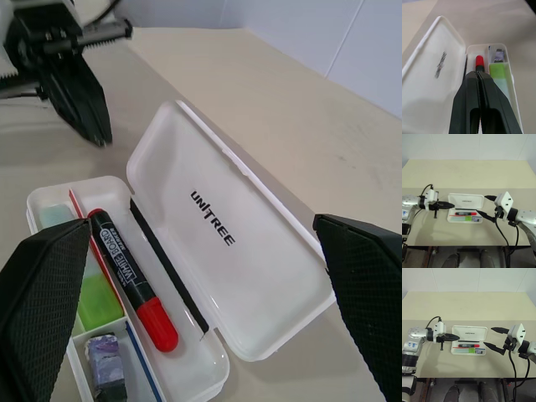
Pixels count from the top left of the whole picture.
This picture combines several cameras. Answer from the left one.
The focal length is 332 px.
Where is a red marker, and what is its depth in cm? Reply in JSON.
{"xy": [130, 281], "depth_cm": 22.4}
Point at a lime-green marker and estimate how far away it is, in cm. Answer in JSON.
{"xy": [99, 300], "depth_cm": 20.6}
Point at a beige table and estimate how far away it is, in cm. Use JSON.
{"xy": [349, 127], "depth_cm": 50.2}
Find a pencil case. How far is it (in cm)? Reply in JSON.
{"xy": [190, 276], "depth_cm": 23.5}
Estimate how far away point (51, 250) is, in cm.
7.4
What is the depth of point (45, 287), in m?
0.070
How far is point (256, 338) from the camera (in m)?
0.200
